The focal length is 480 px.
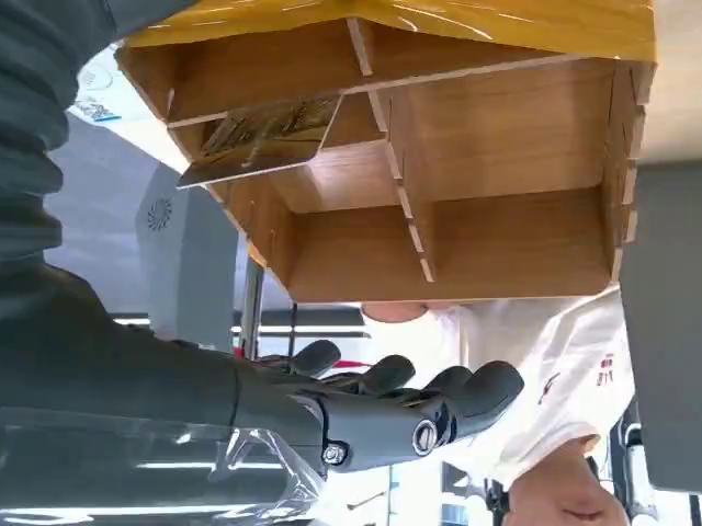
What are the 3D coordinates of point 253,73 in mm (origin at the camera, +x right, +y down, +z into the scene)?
(-41, -81, 206)

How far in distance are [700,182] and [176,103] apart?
1.261 ft

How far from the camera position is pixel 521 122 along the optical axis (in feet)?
0.763

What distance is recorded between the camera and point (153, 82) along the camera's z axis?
0.693ft

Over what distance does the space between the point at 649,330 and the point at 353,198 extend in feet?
0.734

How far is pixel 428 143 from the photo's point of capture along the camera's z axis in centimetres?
25.5

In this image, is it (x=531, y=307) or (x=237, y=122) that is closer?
(x=237, y=122)

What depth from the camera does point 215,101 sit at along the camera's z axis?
209 mm

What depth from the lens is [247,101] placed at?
0.202 meters

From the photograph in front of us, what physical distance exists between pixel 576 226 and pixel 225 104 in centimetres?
19.1

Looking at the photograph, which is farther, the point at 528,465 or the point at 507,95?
the point at 528,465

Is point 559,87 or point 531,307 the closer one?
point 559,87

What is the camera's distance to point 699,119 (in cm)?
31.9

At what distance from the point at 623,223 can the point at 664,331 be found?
0.146 metres

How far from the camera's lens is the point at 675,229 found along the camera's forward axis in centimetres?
34.7

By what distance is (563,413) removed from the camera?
2.449 ft

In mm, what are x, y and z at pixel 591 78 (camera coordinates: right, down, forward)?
(109, -83, 207)
